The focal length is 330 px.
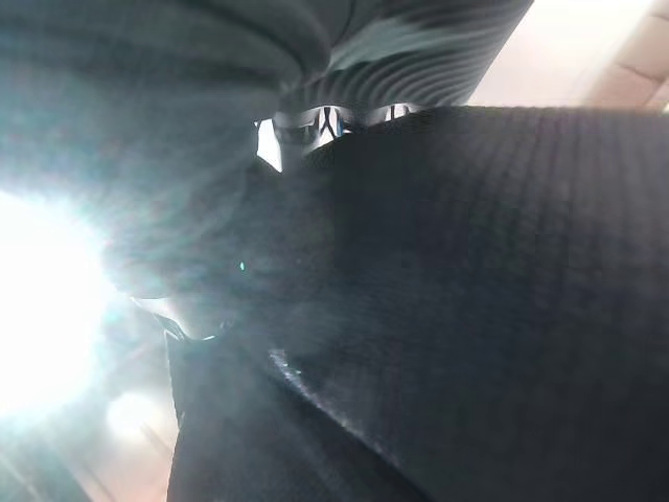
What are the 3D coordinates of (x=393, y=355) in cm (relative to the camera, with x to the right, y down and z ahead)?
(1.6, 1.9, 7.0)

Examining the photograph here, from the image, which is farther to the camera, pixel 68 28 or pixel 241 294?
pixel 241 294

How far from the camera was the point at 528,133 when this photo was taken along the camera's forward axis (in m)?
0.08

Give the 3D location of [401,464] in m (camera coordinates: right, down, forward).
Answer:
(0.017, 0.039, 0.065)

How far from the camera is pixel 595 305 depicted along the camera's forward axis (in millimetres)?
65

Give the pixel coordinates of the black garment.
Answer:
(501,293)

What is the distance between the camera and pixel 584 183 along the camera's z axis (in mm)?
66

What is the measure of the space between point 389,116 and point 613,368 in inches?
3.42

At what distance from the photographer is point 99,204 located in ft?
0.23

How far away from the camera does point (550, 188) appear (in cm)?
7.0

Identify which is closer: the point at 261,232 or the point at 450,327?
the point at 450,327

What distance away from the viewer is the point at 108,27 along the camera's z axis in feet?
0.18

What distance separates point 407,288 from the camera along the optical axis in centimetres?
7.1

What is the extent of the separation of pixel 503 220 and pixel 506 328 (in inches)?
0.95

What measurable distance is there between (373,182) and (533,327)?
0.05m

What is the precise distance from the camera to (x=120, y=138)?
0.07 metres
